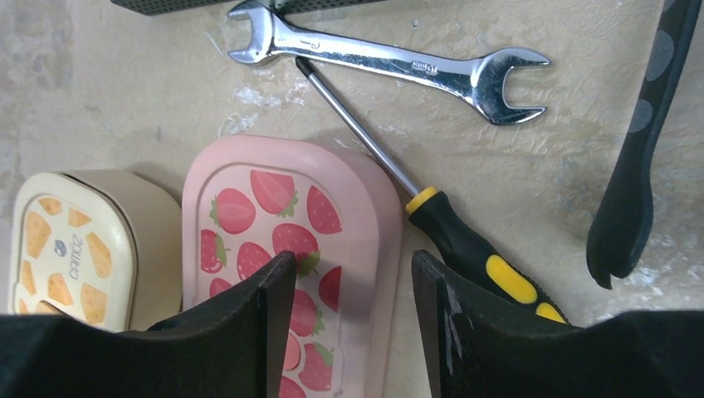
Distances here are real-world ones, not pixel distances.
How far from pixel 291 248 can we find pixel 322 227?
18mm

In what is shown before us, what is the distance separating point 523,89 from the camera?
6.14 inches

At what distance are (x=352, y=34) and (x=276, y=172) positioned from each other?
0.280ft

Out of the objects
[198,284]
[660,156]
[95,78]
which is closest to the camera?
[660,156]

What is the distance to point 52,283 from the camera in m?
0.220

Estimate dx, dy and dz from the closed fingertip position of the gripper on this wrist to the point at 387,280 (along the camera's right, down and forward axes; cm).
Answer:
(1.5, 0.8, 1.2)

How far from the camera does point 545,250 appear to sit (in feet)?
0.530

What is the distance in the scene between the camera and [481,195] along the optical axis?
16.9 centimetres

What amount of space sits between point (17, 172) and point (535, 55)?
0.405 meters

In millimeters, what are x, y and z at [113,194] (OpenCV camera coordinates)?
(-140, -5, 203)

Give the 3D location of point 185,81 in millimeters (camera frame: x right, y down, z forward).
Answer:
(-109, -77, 226)

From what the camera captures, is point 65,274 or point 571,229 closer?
point 571,229

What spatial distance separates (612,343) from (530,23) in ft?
0.499

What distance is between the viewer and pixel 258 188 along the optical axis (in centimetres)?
15.3

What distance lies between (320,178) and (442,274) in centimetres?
6.0

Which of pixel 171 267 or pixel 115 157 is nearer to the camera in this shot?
pixel 171 267

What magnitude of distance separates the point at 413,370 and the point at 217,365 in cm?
15.2

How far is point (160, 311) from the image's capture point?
0.731 feet

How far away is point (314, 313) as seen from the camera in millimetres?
152

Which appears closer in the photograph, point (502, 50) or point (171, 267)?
point (502, 50)

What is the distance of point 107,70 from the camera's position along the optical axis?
0.826 feet

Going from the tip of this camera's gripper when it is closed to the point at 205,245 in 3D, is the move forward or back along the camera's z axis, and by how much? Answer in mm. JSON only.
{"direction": "forward", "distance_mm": 22}

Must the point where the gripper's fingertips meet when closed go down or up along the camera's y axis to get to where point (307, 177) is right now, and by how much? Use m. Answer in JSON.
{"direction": "up", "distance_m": 0.037}

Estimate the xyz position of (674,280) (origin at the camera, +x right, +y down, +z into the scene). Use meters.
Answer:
(0.129, 0.031, 0.145)

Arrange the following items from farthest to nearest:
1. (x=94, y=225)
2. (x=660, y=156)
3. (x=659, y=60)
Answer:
(x=94, y=225) → (x=660, y=156) → (x=659, y=60)

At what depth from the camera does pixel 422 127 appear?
0.175 meters

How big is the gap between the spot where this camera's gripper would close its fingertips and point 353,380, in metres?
0.048
